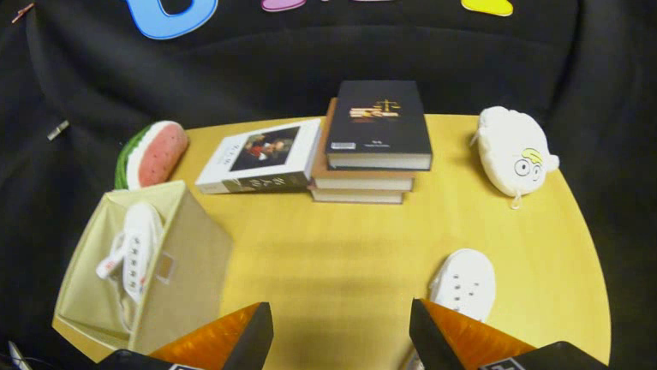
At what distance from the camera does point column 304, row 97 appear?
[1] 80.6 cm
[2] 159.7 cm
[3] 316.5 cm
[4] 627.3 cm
[1]
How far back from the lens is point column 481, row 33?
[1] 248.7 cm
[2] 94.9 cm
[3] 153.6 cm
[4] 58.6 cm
[4]
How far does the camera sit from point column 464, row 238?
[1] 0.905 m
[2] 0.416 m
[2]
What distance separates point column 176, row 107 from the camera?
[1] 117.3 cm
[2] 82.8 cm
[2]
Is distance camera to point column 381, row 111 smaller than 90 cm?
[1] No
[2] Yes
[2]
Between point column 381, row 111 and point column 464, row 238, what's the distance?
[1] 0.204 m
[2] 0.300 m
[2]
